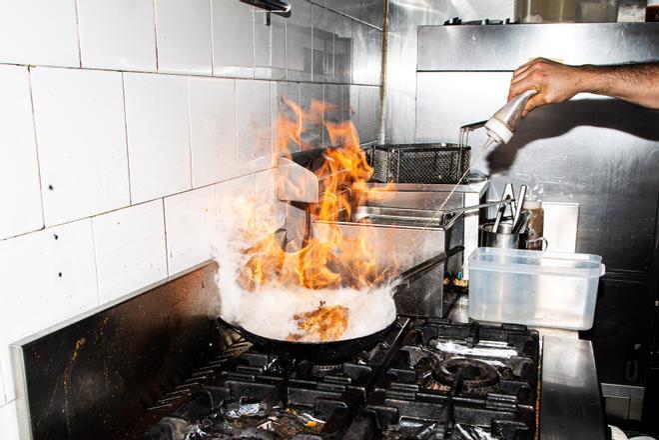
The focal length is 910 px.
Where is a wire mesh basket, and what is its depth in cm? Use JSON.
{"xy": [418, 163], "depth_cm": 235.3}
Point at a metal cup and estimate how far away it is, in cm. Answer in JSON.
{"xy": [505, 237], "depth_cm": 212.6}
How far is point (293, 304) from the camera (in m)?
1.745
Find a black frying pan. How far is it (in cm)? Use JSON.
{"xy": [335, 346], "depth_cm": 155.3}
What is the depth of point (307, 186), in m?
1.954
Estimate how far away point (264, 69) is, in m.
1.908
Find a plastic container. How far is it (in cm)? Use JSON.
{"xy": [534, 287], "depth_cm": 185.4}
